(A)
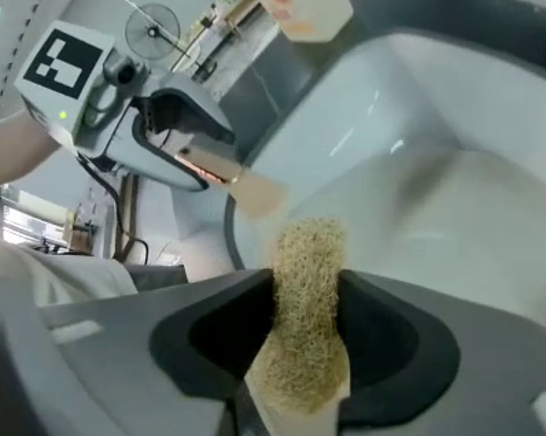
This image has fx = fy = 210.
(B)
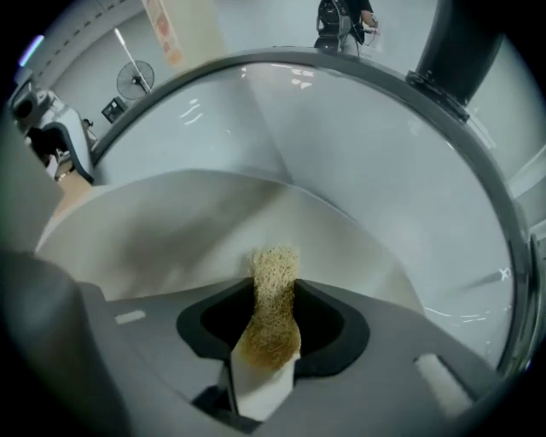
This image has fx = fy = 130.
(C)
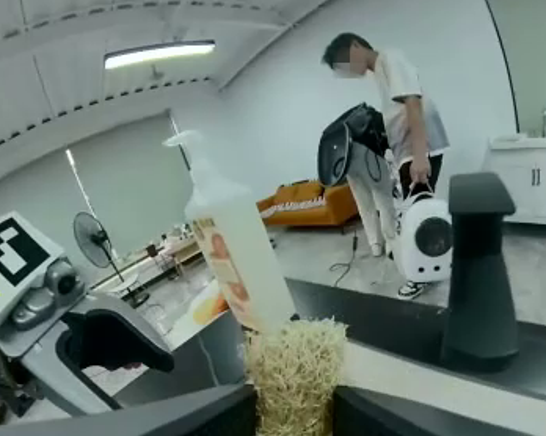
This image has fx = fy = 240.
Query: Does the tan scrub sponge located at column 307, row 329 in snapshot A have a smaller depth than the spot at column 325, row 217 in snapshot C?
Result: Yes.
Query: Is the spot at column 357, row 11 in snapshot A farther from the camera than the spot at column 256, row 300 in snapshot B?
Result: Yes.
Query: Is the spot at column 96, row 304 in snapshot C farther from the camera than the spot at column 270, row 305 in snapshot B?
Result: Yes.
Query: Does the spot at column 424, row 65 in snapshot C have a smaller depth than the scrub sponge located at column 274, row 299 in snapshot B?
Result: No.
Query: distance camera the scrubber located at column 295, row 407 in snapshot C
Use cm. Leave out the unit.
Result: 7.6
